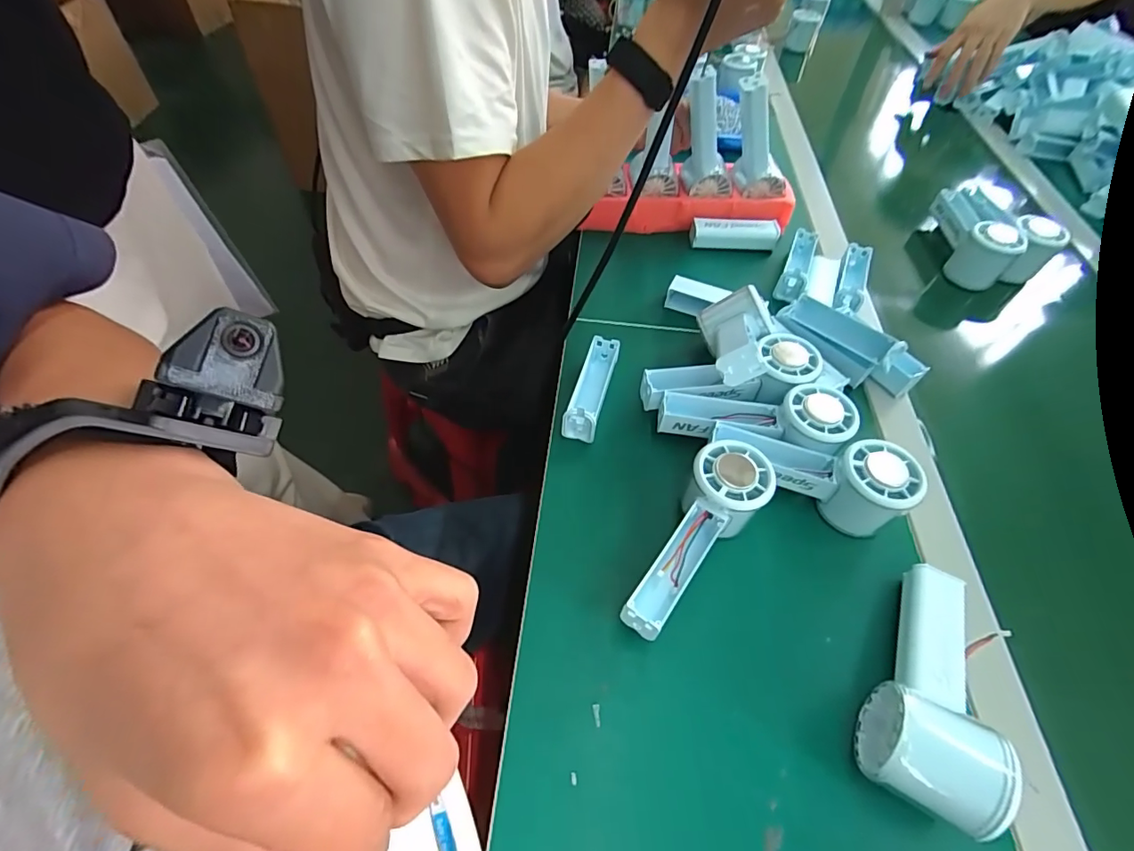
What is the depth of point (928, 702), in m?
0.275
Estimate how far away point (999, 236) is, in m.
0.584
